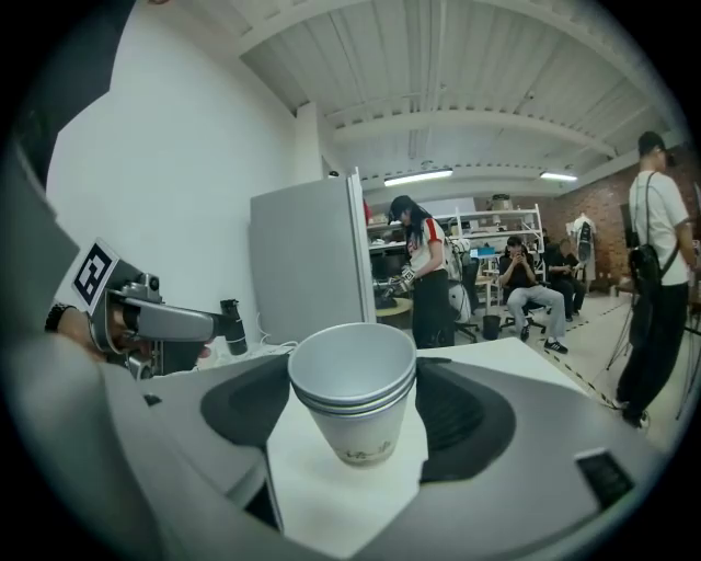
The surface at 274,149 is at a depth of 101 cm.
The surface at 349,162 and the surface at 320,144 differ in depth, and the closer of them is the surface at 320,144.
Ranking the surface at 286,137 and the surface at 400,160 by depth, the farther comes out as the surface at 400,160.
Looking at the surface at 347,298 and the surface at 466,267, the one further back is the surface at 466,267.
